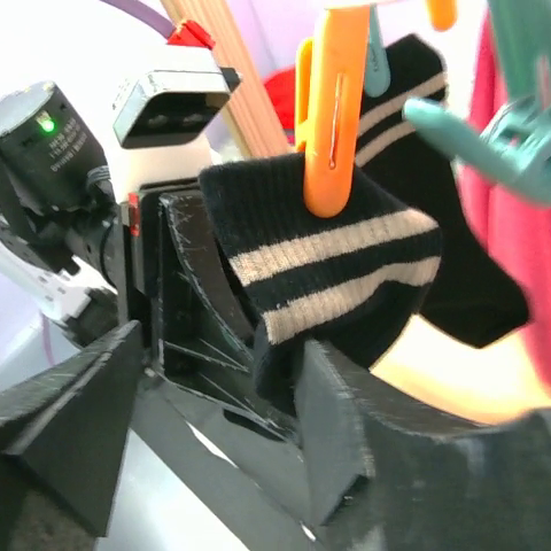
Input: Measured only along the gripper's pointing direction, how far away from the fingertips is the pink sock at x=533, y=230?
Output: Around 168mm forward.
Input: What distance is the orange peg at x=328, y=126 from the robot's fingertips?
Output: Estimated at 72mm.
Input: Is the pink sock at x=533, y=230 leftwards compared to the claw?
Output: No.
